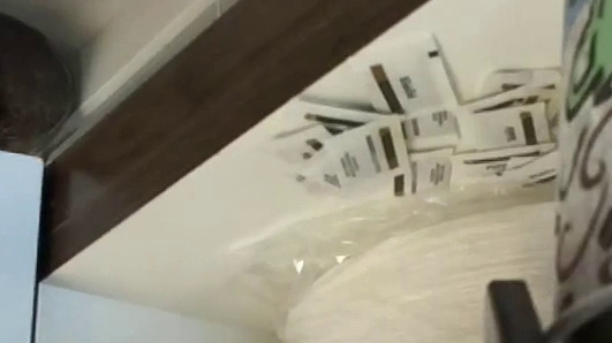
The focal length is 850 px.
depth to the spot at pixel column 597, row 220 - 5.7 inches.
depth to the spot at pixel column 247, row 274 - 14.6 inches.
depth to the spot at pixel column 113, row 252 - 13.9 inches.
depth to the spot at pixel column 385, row 132 - 11.1 inches.
